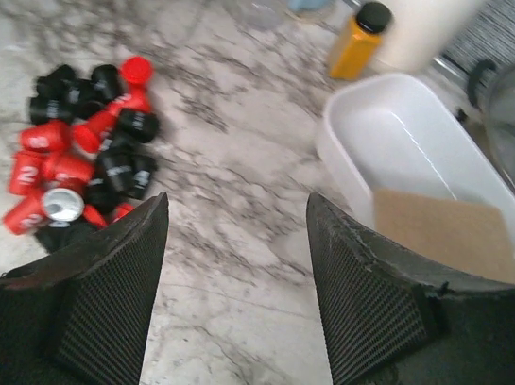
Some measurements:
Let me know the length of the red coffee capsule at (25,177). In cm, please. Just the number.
4.4
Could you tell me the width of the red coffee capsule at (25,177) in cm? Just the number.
2.8
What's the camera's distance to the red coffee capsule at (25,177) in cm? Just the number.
36.2
